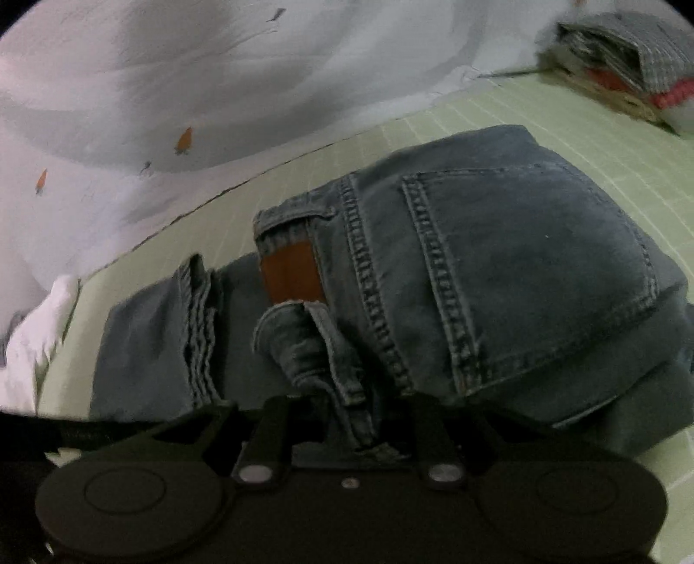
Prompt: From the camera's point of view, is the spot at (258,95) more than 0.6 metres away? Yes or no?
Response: No.

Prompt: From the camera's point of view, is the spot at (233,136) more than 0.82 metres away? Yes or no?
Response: No.

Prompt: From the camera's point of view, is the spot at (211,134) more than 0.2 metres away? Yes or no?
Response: Yes.

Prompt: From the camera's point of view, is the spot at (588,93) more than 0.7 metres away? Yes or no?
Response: No.

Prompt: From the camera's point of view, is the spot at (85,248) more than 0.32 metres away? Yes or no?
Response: Yes.

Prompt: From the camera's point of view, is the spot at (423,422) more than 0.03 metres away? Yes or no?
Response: Yes.

